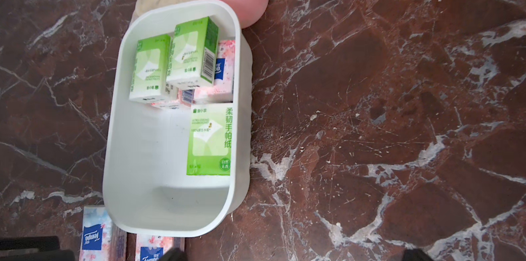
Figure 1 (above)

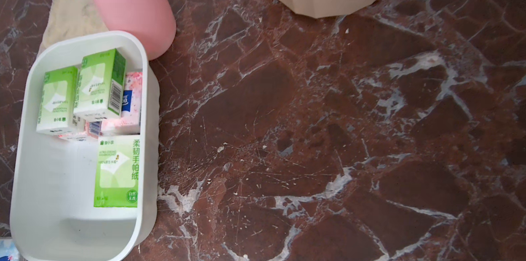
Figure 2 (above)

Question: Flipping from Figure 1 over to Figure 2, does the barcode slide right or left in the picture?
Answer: left

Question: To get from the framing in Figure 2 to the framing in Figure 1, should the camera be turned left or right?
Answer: left

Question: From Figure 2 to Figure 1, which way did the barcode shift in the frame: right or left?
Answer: right

